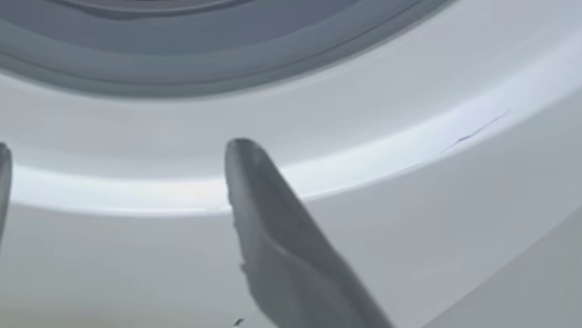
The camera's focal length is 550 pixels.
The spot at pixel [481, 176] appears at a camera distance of 36 centimeters.
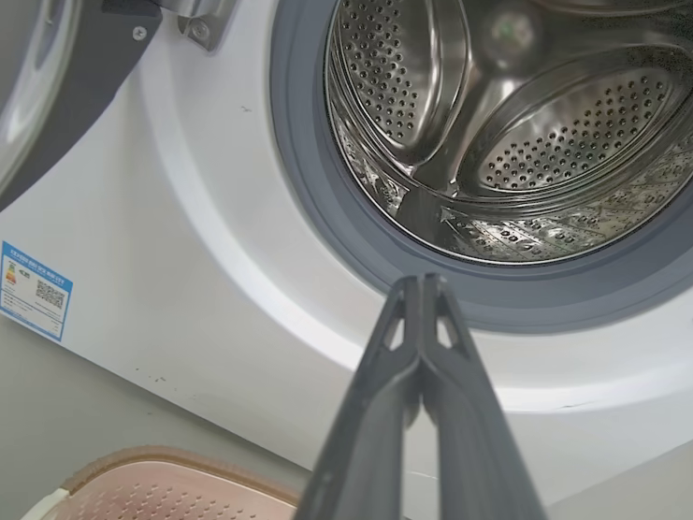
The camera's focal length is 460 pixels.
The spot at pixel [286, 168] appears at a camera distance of 35 centimeters.
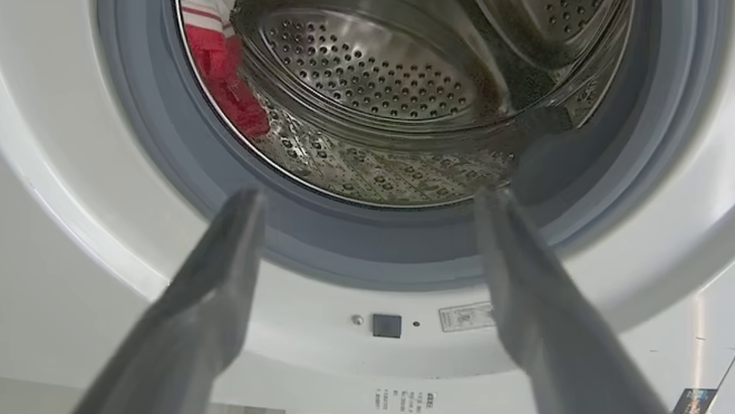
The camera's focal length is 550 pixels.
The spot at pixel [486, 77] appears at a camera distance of 72 centimeters.
